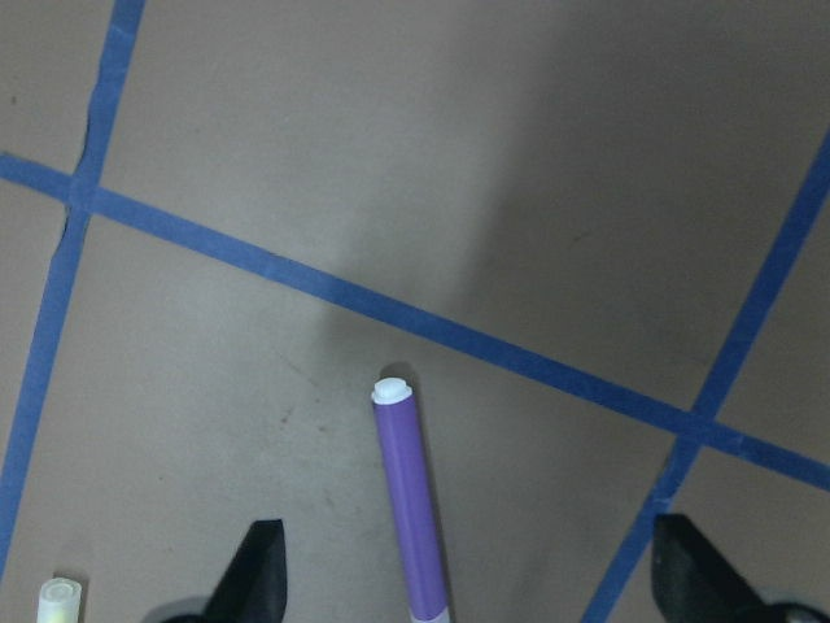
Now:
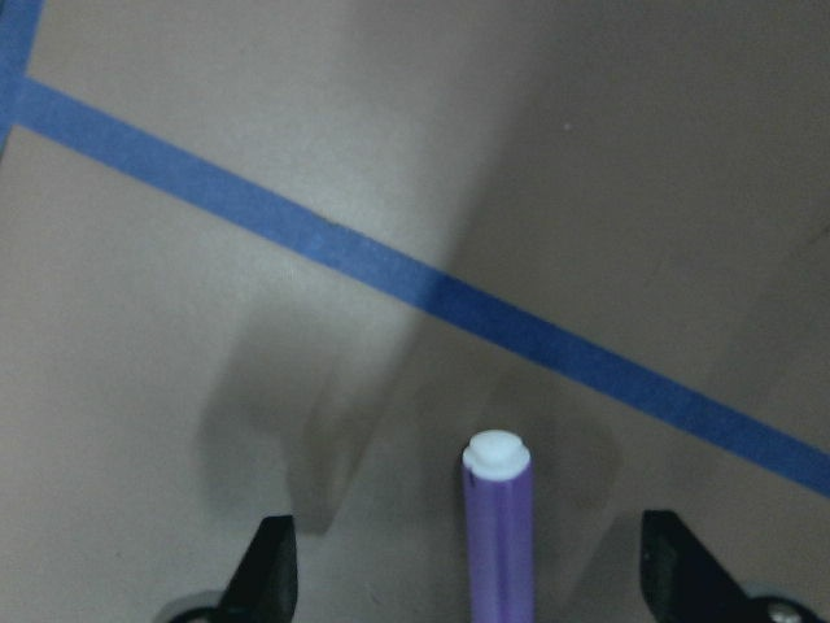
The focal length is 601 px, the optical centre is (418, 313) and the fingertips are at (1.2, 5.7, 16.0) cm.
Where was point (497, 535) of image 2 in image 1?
[397, 441]
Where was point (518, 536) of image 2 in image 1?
[410, 441]
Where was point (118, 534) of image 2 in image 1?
[160, 462]
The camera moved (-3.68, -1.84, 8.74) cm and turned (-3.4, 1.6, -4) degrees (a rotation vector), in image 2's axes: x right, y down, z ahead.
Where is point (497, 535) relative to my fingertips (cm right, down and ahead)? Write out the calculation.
Match in image 1: (397, 441)
Lens distortion: small
Without the rotation = (397, 441) rotated by (3.4, -1.6, 4) degrees = (373, 402)
Shift in y = 402 - 535 = -133 px
Pixels from centre = 402 - 313 = 89 px
Depth = (focal length * move down - pixels from centre * move ahead) / shift = (601 * (-1.84) - 89 * 8.74) / (-133) = (-1105.84 - 777.86) / (-133) = -1883.7 / (-133) = 14.2 cm
Right of the camera = (x - centre x) * depth / focal length = (497 - 418) * 14.2 / 601 = 1.9 cm
Down from the camera = (y - centre y) * depth / focal length = (535 - 313) * 14.2 / 601 = 5.2 cm
From the fingertips = (right, down, depth) - fingertips = (1.9, 5.2, 14.2) - (1.2, 5.7, 16.0) = (0.7, -0.5, -1.8) cm
Between the fingers? yes
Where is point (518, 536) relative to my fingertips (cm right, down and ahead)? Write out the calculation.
Match in image 1: (410, 441)
Lens distortion: small
Without the rotation = (410, 441) rotated by (3.4, -1.6, 4) degrees = (386, 403)
Shift in y = 403 - 536 = -133 px
Pixels from centre = 403 - 313 = 90 px
Depth = (focal length * move down - pixels from centre * move ahead) / shift = (601 * (-1.84) - 90 * 8.74) / (-133) = (-1105.84 - 786.6) / (-133) = -1892.44 / (-133) = 14.2 cm
Right of the camera = (x - centre x) * depth / focal length = (518 - 418) * 14.2 / 601 = 2.4 cm
Down from the camera = (y - centre y) * depth / focal length = (536 - 313) * 14.2 / 601 = 5.3 cm
From the fingertips = (right, down, depth) - fingertips = (2.4, 5.3, 14.2) - (1.2, 5.7, 16.0) = (1.2, -0.4, -1.8) cm
Between the fingers? yes
